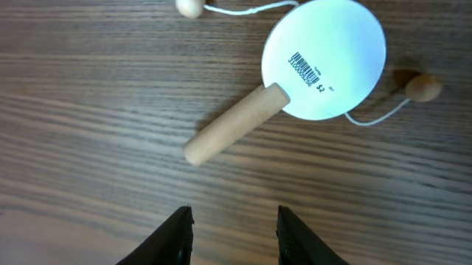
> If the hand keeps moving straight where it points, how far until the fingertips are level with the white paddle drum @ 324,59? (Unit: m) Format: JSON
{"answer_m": 0.027}
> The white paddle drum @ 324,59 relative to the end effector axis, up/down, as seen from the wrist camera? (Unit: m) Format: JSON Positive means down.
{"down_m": -0.057}
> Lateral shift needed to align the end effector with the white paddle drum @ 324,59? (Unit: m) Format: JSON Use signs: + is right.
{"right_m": 0.035}
